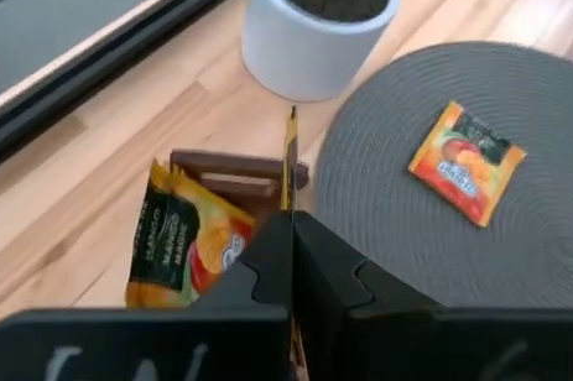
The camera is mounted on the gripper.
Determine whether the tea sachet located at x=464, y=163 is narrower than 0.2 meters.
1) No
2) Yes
2) Yes
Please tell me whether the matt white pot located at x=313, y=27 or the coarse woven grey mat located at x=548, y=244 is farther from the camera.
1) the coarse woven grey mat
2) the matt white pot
1) the coarse woven grey mat
